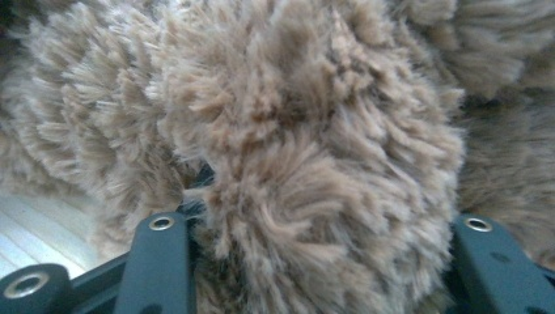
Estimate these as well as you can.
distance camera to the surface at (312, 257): 6.5cm
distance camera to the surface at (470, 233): 6.8cm
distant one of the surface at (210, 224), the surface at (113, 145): the surface at (113, 145)
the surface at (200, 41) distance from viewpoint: 7.8cm
